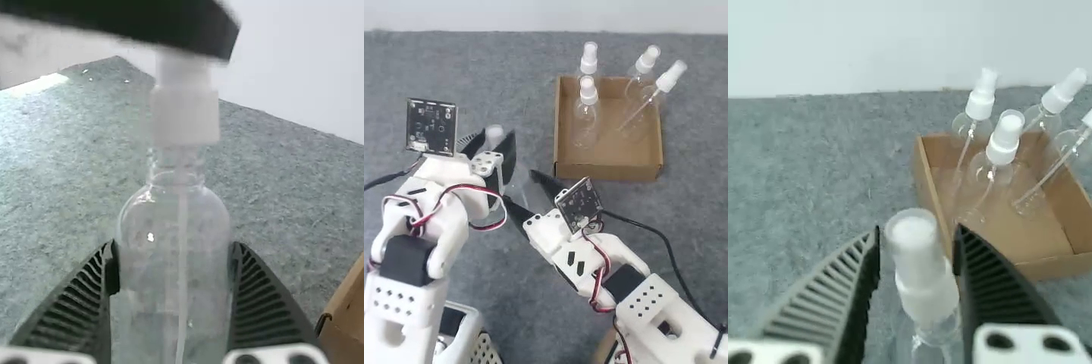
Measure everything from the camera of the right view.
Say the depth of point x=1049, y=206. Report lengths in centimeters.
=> Around 40.6 cm.
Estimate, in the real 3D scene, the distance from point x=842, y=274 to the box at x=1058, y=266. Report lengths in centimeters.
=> Somewhere around 28.3 cm.
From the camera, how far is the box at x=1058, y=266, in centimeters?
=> Around 32.5 cm.
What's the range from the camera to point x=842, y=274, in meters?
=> That's 0.099 m.
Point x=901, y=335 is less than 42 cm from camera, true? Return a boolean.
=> true
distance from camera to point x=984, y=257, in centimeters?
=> 10.6 cm.
